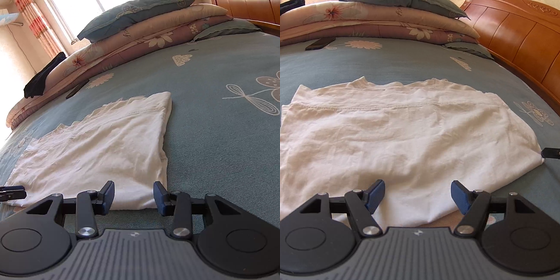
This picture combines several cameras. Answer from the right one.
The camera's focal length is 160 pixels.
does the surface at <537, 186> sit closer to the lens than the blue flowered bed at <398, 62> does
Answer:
Yes
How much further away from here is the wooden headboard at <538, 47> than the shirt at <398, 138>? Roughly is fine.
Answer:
By about 46cm.
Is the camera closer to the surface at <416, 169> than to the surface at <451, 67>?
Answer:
Yes
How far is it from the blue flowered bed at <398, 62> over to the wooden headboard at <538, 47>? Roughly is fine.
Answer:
Roughly 93cm.
